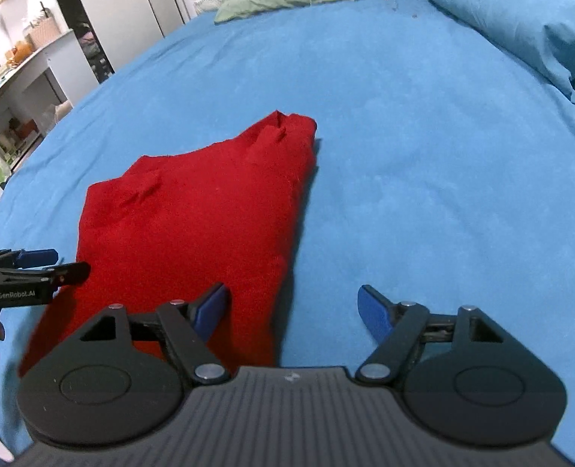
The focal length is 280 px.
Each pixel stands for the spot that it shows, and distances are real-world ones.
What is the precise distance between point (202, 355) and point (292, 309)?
110 millimetres

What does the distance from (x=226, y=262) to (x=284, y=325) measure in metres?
0.05

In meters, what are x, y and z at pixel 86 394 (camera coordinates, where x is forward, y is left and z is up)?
(0.042, 0.045, -0.036)

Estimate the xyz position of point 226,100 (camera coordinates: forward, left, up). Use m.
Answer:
(0.413, 0.099, 0.217)

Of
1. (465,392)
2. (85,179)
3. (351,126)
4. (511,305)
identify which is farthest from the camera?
(85,179)

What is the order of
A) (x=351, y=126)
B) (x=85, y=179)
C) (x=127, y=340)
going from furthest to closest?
(x=85, y=179), (x=351, y=126), (x=127, y=340)

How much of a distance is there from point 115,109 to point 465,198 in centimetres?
76.6

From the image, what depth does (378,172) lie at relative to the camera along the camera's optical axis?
9.34 inches

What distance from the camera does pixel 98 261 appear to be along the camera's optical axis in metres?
0.20

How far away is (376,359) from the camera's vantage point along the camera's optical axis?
6.4cm

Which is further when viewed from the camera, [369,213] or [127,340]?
[369,213]

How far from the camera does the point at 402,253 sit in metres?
0.18

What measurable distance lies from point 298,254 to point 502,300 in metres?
0.15

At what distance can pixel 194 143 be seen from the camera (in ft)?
1.12

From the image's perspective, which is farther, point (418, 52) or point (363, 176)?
point (418, 52)

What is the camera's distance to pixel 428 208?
0.20 metres

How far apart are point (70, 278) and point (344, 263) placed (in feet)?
0.74

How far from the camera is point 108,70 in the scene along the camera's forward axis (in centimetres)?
103.9

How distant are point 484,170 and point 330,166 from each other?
151 millimetres

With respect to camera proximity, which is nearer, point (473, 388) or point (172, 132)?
point (473, 388)

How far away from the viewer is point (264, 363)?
0.13 metres

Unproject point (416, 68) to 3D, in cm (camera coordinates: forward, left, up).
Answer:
(37.0, -21.3, 27.4)

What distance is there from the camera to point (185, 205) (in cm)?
21.2
